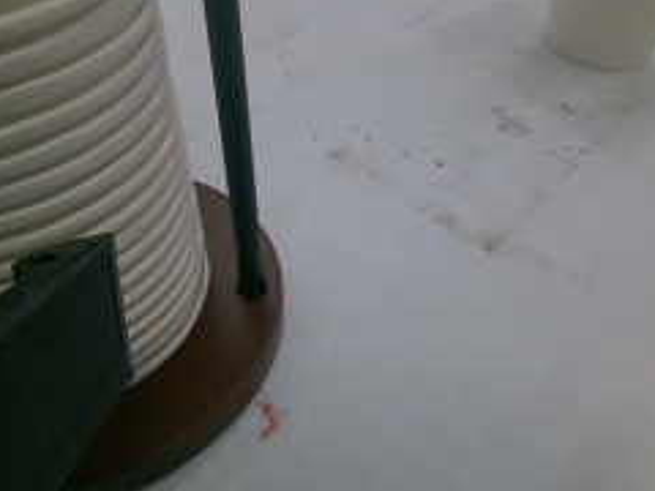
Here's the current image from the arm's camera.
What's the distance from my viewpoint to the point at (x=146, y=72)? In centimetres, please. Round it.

Somewhere near 11 cm.

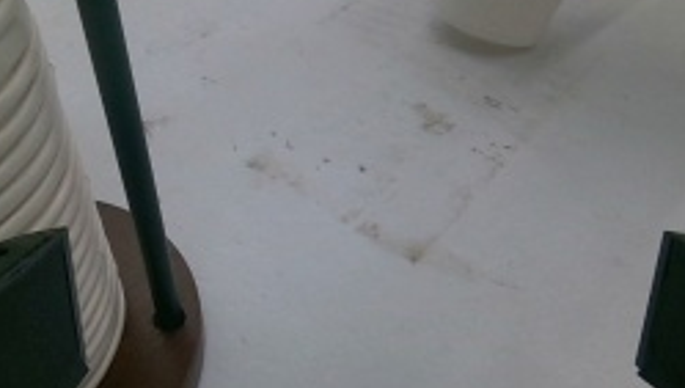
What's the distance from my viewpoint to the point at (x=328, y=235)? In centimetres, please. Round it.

Somewhere near 20 cm.

